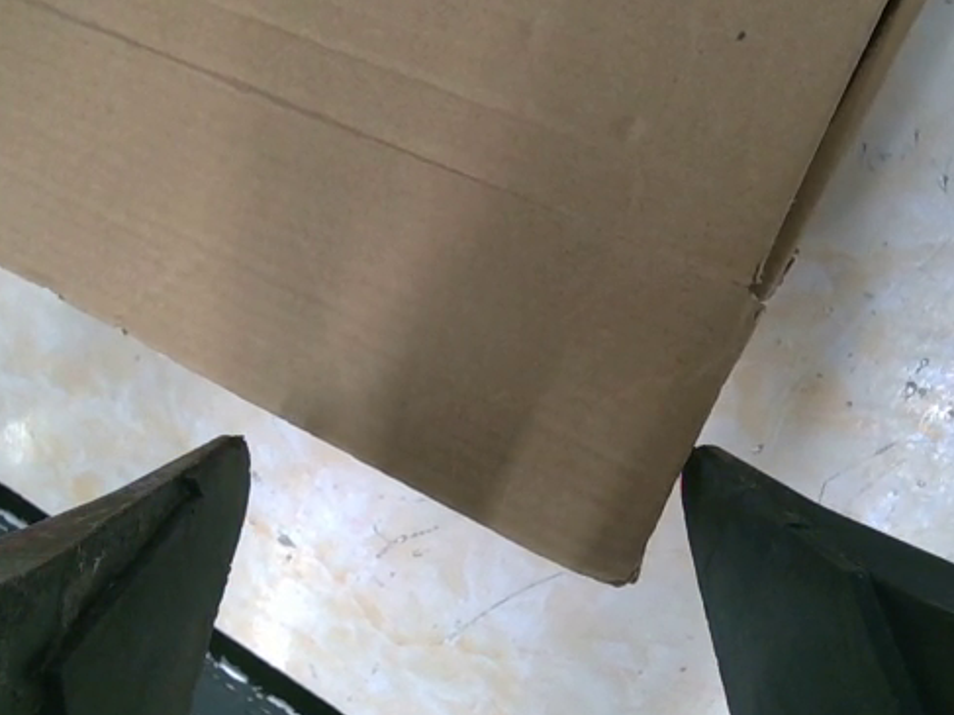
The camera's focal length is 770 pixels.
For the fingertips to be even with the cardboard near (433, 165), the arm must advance 3 centimetres.
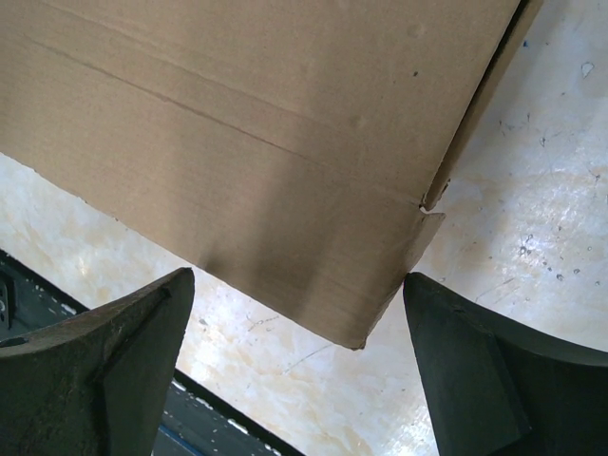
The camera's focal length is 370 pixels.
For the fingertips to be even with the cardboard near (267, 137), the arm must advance 3 centimetres.
